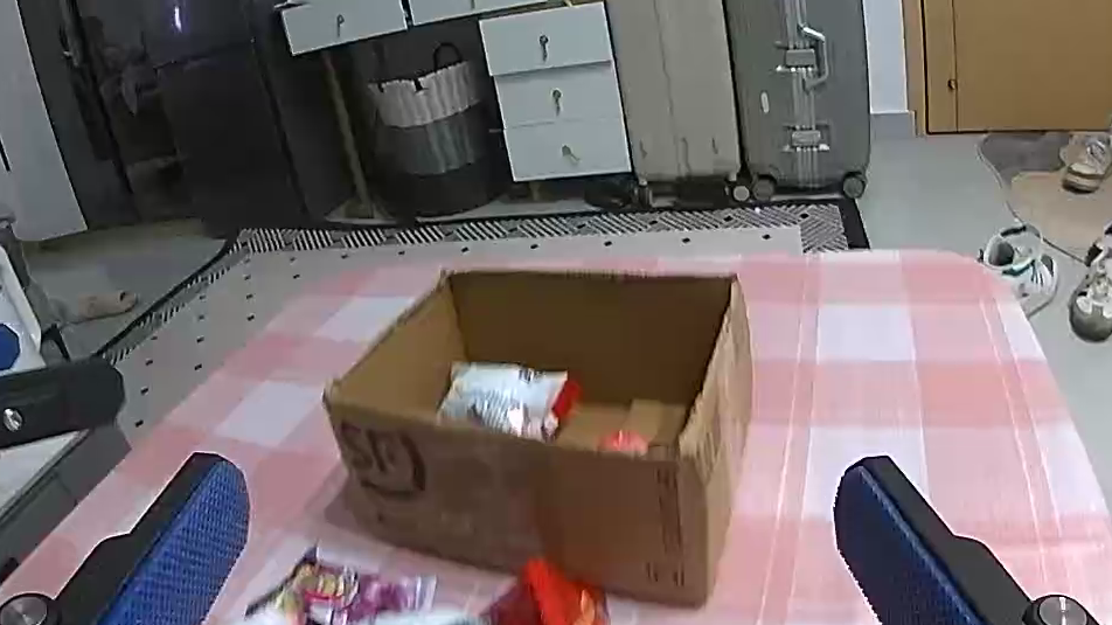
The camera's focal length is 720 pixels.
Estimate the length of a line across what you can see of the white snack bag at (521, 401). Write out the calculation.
Real size ≈ 8.8 cm
Edges: (447, 392), (571, 408)
Size in pixels = √((571 − 447)² + (408 − 392)²) = 125 px
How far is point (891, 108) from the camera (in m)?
2.330
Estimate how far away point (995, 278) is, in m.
0.569
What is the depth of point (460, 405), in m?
0.461
